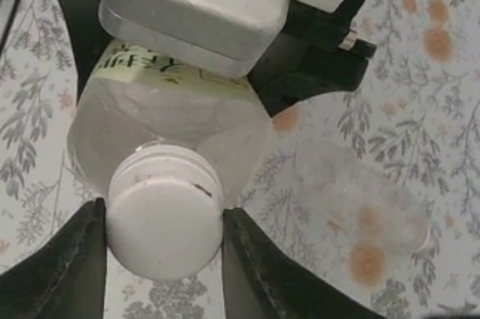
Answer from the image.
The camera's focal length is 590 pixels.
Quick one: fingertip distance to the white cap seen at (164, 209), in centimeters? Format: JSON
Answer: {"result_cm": 0.8}
